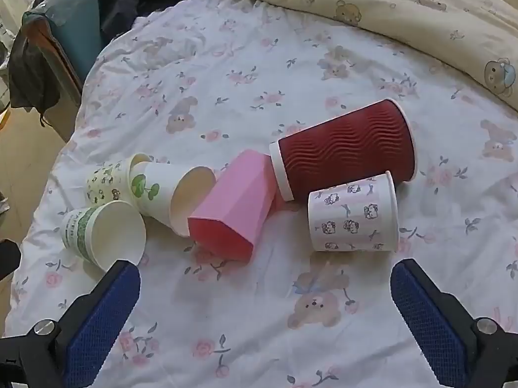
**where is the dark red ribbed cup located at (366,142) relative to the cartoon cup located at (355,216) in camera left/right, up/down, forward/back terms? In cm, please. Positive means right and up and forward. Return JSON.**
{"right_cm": 1.9, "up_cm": 6.0, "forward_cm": 2.8}

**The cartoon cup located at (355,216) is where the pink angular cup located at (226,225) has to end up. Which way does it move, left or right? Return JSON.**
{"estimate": "right"}

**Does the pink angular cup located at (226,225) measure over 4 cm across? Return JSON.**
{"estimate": true}

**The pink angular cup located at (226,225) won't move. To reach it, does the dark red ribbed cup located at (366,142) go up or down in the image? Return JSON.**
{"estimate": "down"}

